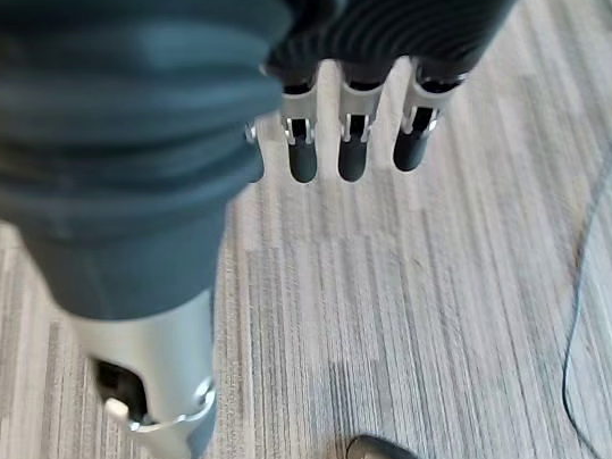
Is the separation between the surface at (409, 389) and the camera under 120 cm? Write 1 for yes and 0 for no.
1

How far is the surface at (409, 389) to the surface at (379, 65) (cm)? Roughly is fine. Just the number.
56

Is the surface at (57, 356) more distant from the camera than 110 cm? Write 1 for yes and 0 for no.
0

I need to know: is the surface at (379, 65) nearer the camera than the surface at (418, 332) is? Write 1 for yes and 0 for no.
1

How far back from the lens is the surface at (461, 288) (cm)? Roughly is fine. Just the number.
59

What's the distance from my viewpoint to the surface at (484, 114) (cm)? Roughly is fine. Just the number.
67

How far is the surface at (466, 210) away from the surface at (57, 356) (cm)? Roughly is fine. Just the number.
78

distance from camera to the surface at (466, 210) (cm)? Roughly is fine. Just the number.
62

